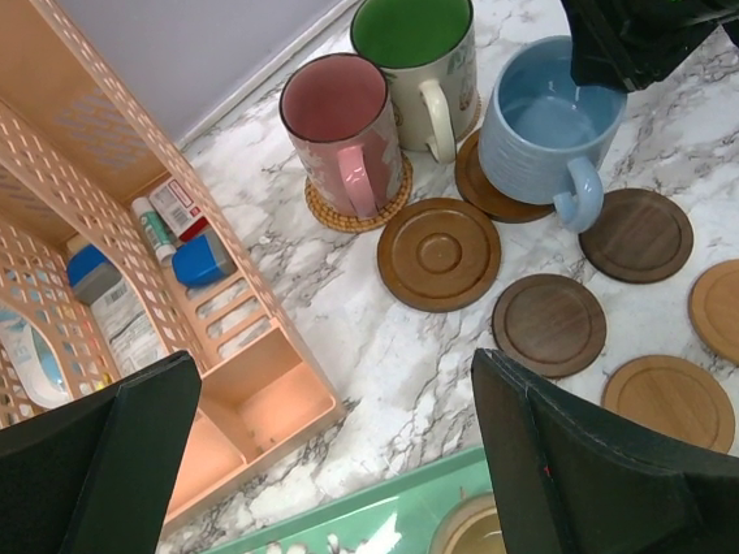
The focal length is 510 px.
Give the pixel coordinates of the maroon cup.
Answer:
(344, 128)

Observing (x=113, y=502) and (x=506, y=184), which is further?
(x=506, y=184)

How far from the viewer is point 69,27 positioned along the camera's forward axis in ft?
1.143

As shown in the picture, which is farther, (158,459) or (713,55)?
(713,55)

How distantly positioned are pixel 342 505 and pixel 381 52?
396mm

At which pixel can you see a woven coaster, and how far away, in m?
[322, 213], 0.497 m

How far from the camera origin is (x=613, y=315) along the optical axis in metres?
0.419

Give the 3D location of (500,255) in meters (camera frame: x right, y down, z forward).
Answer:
(0.114, -0.018, 0.447)

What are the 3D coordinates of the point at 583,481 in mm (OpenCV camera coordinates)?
(33, 31, 77)

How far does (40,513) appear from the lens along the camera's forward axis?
73 millimetres

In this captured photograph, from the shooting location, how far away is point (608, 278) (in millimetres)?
432

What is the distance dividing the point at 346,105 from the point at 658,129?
0.290 metres

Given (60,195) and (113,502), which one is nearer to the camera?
(113,502)

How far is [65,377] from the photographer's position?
38.1cm

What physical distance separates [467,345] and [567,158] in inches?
6.53

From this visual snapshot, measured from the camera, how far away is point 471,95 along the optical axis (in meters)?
0.473

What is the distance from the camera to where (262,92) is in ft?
1.913

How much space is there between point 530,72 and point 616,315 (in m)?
0.206

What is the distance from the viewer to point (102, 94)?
436 millimetres
